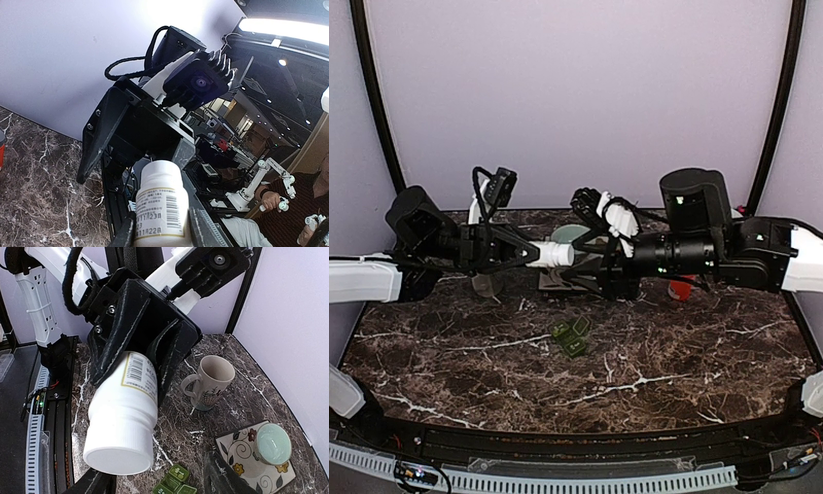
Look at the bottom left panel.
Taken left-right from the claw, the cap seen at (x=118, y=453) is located 0.6 in to the left.
